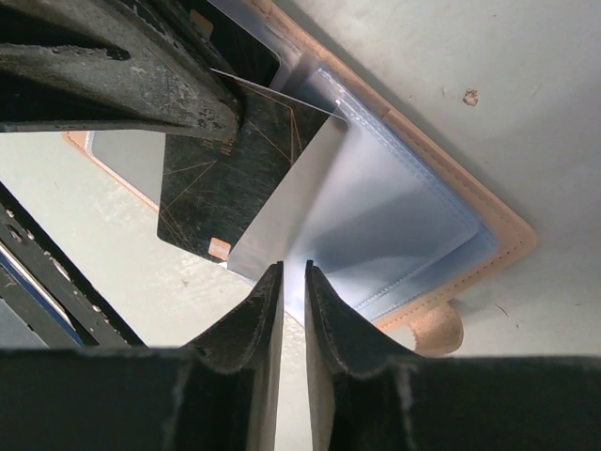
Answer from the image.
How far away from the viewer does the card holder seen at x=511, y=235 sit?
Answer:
12.0 cm.
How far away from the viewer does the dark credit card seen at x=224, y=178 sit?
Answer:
13.9 cm.
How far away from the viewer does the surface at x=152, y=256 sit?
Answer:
21.2 cm.
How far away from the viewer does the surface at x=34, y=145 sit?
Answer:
20.2 cm.
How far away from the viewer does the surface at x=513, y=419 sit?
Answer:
3.0 cm.
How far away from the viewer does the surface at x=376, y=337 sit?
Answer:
8.3 cm.
